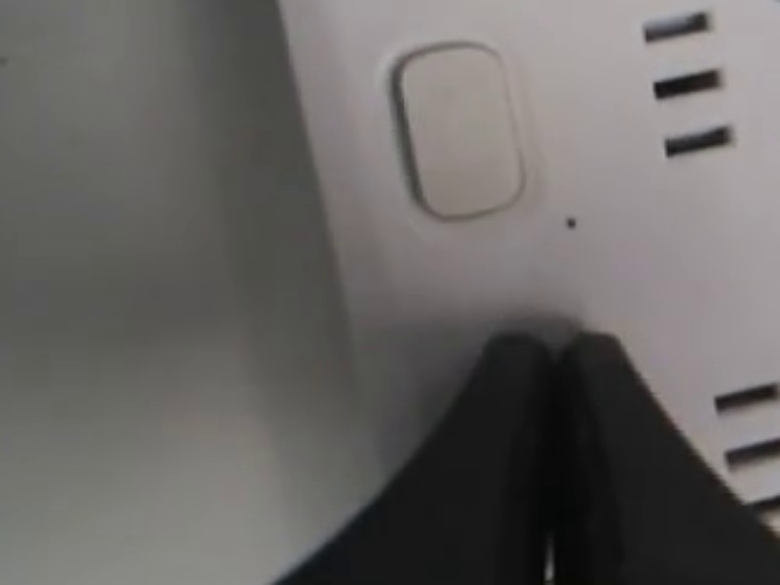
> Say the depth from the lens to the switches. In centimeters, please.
11.5cm
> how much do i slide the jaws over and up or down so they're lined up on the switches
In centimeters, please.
left by 0.9cm, up by 3.5cm
